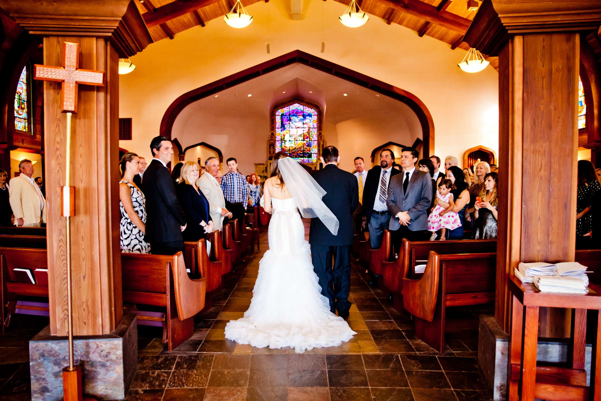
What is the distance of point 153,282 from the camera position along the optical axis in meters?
2.63

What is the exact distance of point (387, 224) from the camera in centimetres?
438

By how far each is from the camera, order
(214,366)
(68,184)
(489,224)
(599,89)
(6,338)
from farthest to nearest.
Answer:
1. (599,89)
2. (489,224)
3. (6,338)
4. (214,366)
5. (68,184)

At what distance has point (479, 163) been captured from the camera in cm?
464

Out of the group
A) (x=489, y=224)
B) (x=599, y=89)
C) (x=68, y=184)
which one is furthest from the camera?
(x=599, y=89)

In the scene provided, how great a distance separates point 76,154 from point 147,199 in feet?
3.16

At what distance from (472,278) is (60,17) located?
3010 millimetres

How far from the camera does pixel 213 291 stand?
3.96 m

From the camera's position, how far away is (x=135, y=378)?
2.29 metres

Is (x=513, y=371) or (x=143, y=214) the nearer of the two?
(x=513, y=371)

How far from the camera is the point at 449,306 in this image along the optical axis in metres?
2.66

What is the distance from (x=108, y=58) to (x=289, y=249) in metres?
1.90

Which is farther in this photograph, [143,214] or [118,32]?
[143,214]

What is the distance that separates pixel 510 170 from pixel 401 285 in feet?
4.54

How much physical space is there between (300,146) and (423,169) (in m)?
11.4

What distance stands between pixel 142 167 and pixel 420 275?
425 centimetres

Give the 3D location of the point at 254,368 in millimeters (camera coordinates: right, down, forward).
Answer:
(-293, 1069, 2395)

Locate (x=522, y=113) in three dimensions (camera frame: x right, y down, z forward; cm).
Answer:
(121, -47, 204)

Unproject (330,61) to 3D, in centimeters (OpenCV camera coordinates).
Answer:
(75, -343, 930)

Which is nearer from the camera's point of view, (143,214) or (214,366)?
(214,366)

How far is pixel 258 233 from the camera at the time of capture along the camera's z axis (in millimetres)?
7258

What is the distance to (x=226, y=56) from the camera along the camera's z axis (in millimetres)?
9383

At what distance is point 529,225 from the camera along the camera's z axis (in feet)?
6.77
